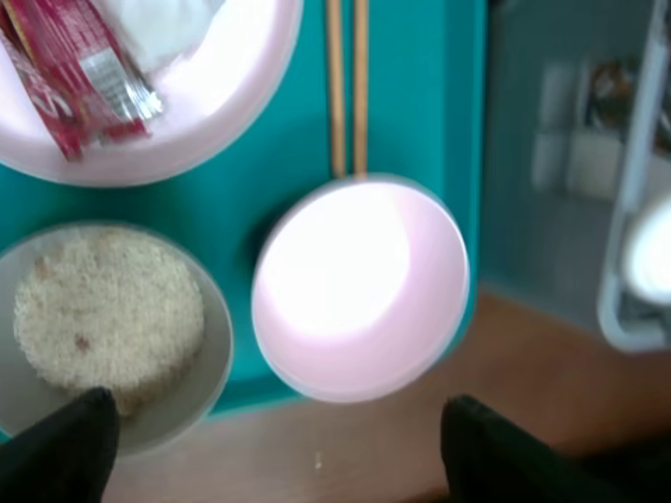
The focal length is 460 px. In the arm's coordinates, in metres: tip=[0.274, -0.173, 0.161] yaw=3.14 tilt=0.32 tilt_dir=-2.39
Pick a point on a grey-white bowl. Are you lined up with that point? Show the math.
Grey-white bowl: pixel (16, 398)
Going straight down, the gripper lands at: (210, 242)
Offset right in the picture: about -0.100 m
Offset up in the picture: about -0.067 m
Picture right, in the arm's axes = (cos(yaw), sin(yaw)) = (cos(3.14), sin(3.14)) = (-1.000, 0.002)
Picture up, in the arm's axes = (-sin(yaw), cos(yaw)) = (-0.002, -1.000)
Move = offset right * picture right + offset up * picture up = -0.100 * (-1.000, 0.002) + (-0.067) * (-0.002, -1.000) = (0.100, 0.067) m
New position = tip + move = (0.274, -0.173) + (0.100, 0.067) = (0.374, -0.106) m
Length of the move = sqrt(0.100^2 + 0.067^2) = 0.120 m
Lined up (within 0.02 m)? 0.120 >= 0.02, so no
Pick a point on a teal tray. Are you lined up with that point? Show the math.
Teal tray: pixel (214, 208)
Going straight down, the gripper lands at: (210, 242)
Offset right in the picture: about 0.002 m
Offset up in the picture: about 0.019 m
Picture right, in the arm's axes = (cos(yaw), sin(yaw)) = (cos(3.14), sin(3.14)) = (-1.000, 0.002)
Picture up, in the arm's axes = (-sin(yaw), cos(yaw)) = (-0.002, -1.000)
Move = offset right * picture right + offset up * picture up = 0.002 * (-1.000, 0.002) + 0.019 * (-0.002, -1.000) = (-0.002, -0.019) m
New position = tip + move = (0.274, -0.173) + (-0.002, -0.019) = (0.272, -0.192) m
Length of the move = sqrt((-0.002)^2 + (-0.019)^2) = 0.019 m
Lined up (within 0.02 m)? 0.019 < 0.02, so yes
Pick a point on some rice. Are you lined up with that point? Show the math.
Rice: pixel (108, 301)
Going straight down, the gripper lands at: (210, 242)
Offset right in the picture: about -0.055 m
Offset up in the picture: about -0.026 m
Picture right, in the arm's axes = (cos(yaw), sin(yaw)) = (cos(3.14), sin(3.14)) = (-1.000, 0.002)
Picture up, in the arm's axes = (-sin(yaw), cos(yaw)) = (-0.002, -1.000)
Move = offset right * picture right + offset up * picture up = -0.055 * (-1.000, 0.002) + (-0.026) * (-0.002, -1.000) = (0.055, 0.026) m
New position = tip + move = (0.274, -0.173) + (0.055, 0.026) = (0.329, -0.147) m
Length of the move = sqrt(0.055^2 + 0.026^2) = 0.061 m
Lined up (within 0.02 m)? 0.061 >= 0.02, so no
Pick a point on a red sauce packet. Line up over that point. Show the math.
Red sauce packet: pixel (92, 97)
Going straight down, the gripper lands at: (210, 242)
Offset right in the picture: about -0.053 m
Offset up in the picture: about 0.075 m
Picture right, in the arm's axes = (cos(yaw), sin(yaw)) = (cos(3.14), sin(3.14)) = (-1.000, 0.002)
Picture up, in the arm's axes = (-sin(yaw), cos(yaw)) = (-0.002, -1.000)
Move = offset right * picture right + offset up * picture up = -0.053 * (-1.000, 0.002) + 0.075 * (-0.002, -1.000) = (0.053, -0.075) m
New position = tip + move = (0.274, -0.173) + (0.053, -0.075) = (0.327, -0.248) m
Length of the move = sqrt(0.053^2 + (-0.075)^2) = 0.092 m
Lined up to begin with (within 0.02 m)? 0.092 >= 0.02, so no
